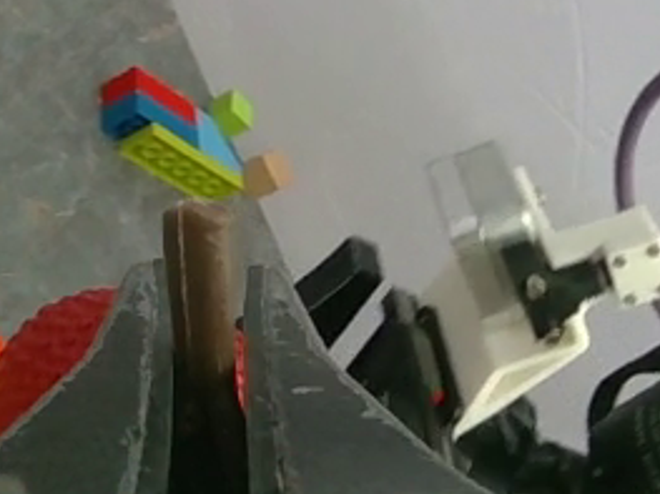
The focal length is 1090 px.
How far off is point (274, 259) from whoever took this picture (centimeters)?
about 85 centimeters
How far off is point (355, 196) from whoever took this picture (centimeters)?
about 86 centimeters
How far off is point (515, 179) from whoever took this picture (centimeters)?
about 31 centimeters
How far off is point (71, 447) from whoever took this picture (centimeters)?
about 9 centimeters
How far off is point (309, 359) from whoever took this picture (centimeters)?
about 11 centimeters
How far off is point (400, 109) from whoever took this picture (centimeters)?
about 83 centimeters
